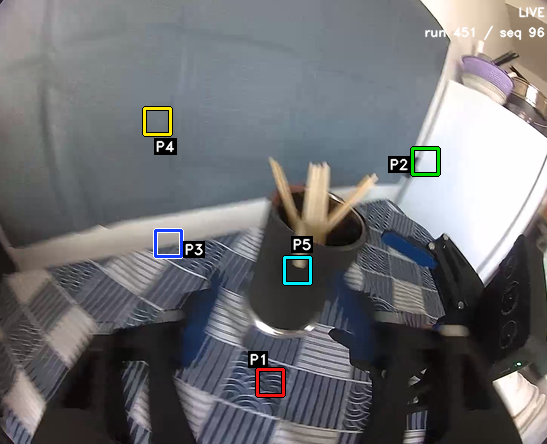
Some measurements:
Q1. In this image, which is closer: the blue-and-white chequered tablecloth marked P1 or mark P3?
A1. blue-and-white chequered tablecloth marked P1

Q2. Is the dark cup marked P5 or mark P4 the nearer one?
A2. dark cup marked P5

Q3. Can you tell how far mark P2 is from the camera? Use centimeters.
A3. 74.2

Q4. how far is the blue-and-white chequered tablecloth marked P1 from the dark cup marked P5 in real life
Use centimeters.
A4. 14.8

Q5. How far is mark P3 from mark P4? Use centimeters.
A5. 19.4

